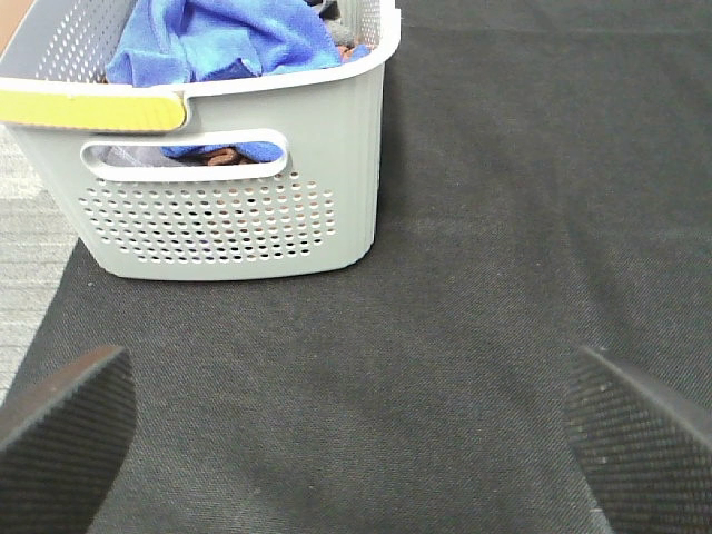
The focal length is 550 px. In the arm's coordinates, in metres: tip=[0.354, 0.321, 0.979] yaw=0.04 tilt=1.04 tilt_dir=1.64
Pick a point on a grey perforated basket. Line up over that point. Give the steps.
Grey perforated basket: at (213, 217)
Going straight down, the gripper lands: below the picture
Gap right in the picture ≈ -0.100 m
Gap up in the picture ≈ 0.195 m
Picture right, in the arm's axes = (cos(yaw), sin(yaw)) = (cos(0.04), sin(0.04)) = (0.999, 0.040)
Picture up, in the arm's axes = (-sin(yaw), cos(yaw)) = (-0.040, 0.999)
Move = gap right × picture right + gap up × picture up = -0.100 × (0.999, 0.040) + 0.195 × (-0.040, 0.999) = (-0.108, 0.191) m
Goal = tip + move = (0.354, 0.321) + (-0.108, 0.191) = (0.246, 0.512) m
Distance to move = √((-0.108)² + 0.191²) = 0.219 m
Already lined up (within 0.02 m)? 0.219 ≥ 0.02, so no
